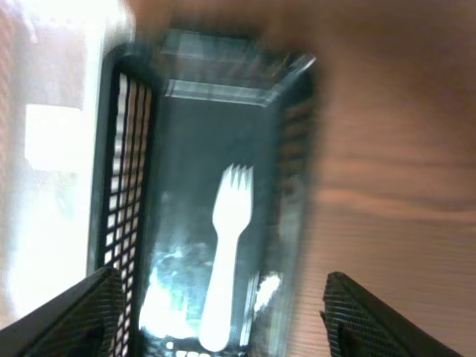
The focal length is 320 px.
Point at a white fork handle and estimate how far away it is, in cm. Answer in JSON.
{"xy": [218, 303], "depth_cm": 27.8}
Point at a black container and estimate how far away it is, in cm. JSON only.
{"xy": [207, 103], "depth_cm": 25.9}
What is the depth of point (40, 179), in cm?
27.3
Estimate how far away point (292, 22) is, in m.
0.253
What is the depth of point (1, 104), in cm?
26.7
